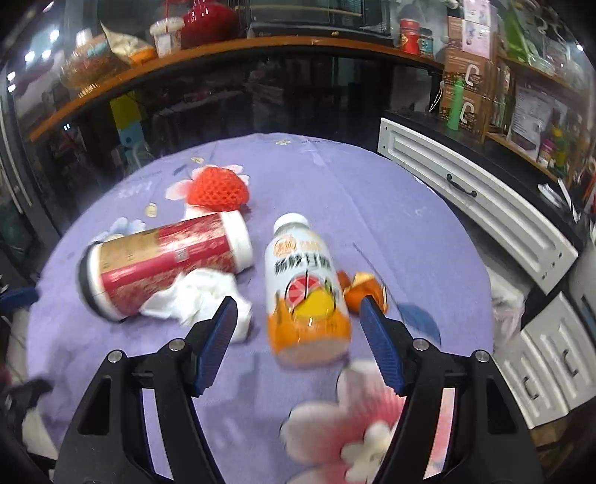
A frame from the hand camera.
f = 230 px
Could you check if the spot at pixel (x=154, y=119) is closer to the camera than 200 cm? Yes
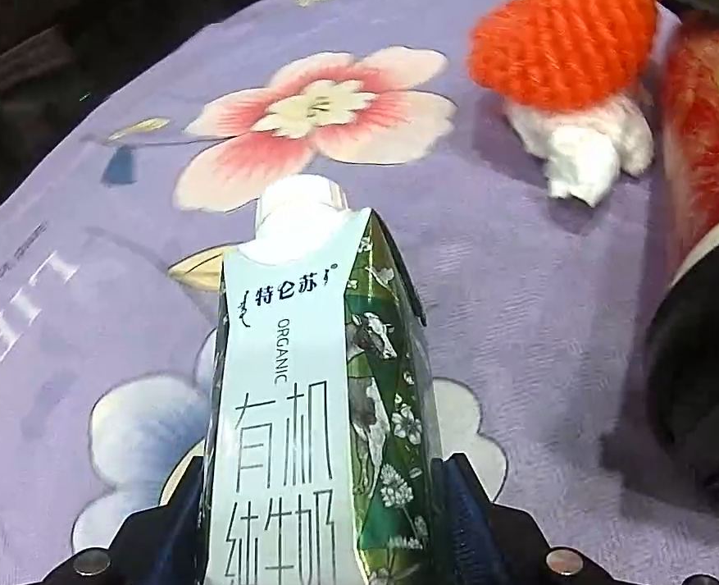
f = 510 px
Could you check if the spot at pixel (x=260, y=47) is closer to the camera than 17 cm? No
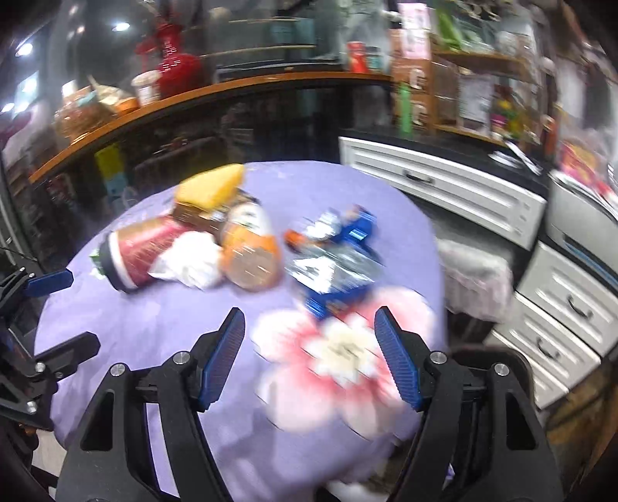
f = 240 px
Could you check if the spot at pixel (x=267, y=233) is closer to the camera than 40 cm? Yes
